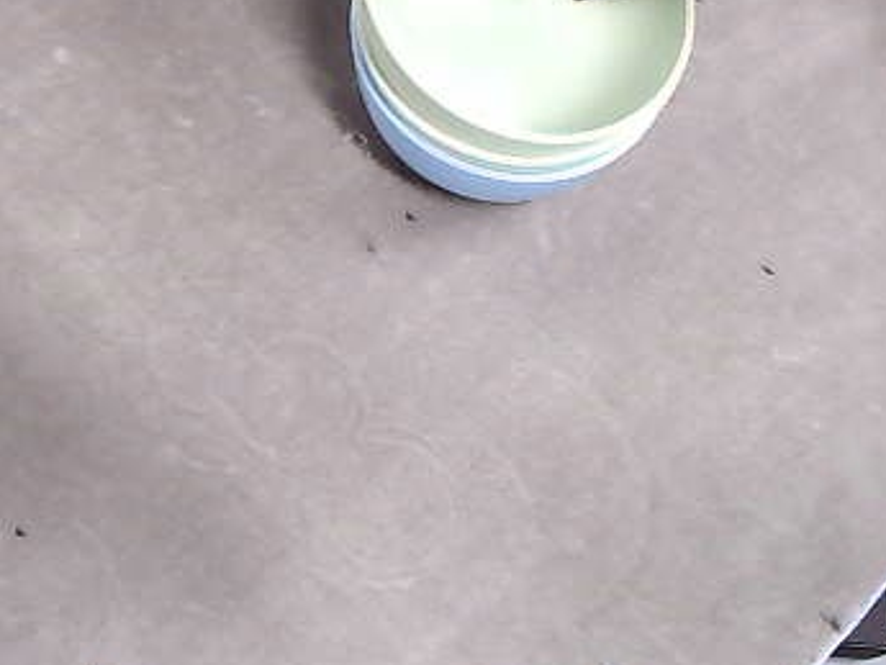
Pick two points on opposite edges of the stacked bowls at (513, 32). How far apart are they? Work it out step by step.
Real size ≈ 13.7 cm
Endpoints: (350, 32), (692, 32)
Size in pixels = 692 - 350 = 342 px
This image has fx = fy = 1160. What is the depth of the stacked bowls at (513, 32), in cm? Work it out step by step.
Distance = focal length · real size / size in pixels = 1160 · 13.7 / 342 = 46.5 cm
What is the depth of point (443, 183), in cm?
49.7
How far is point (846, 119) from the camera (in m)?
0.571
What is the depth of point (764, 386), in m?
0.517
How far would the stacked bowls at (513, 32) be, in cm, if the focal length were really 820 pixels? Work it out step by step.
Distance = focal length · real size / size in pixels = 820 · 13.7 / 342 = 32.8 cm
